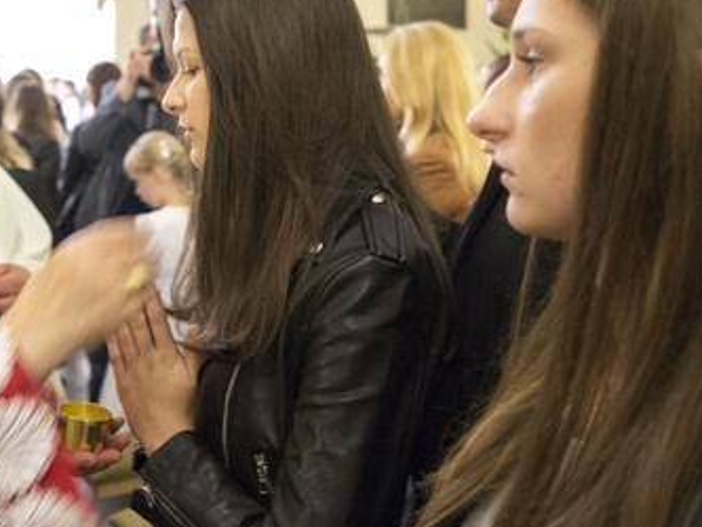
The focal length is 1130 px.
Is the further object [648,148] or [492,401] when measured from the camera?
[492,401]

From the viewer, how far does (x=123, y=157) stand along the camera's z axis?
19.1 ft

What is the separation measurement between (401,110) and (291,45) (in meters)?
1.78

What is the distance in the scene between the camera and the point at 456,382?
1.89 metres

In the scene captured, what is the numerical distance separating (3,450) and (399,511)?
673 mm

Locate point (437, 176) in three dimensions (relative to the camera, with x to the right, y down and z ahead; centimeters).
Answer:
(25, -25, 334)

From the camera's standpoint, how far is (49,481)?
51.2 inches

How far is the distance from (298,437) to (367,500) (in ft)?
0.44

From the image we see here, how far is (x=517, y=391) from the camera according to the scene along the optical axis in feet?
4.31

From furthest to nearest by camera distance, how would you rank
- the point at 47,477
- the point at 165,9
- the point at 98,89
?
1. the point at 98,89
2. the point at 165,9
3. the point at 47,477

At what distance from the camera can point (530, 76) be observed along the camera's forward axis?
4.04 feet

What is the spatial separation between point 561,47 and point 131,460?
113cm

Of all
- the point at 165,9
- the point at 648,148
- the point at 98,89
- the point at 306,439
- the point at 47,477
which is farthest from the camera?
the point at 98,89

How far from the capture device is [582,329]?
1.14 meters

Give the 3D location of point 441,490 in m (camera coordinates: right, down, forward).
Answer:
(0.10, 0.26, 1.31)

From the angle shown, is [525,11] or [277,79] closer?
[525,11]

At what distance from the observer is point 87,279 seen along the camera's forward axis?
140cm

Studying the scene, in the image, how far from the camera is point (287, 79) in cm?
170

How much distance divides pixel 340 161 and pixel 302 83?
0.13 metres

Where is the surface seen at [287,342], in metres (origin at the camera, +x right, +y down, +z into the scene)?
(-0.09, 0.11, 1.64)

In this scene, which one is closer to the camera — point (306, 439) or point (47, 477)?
point (47, 477)

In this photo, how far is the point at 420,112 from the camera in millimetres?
3443

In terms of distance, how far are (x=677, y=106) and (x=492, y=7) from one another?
45.5 inches
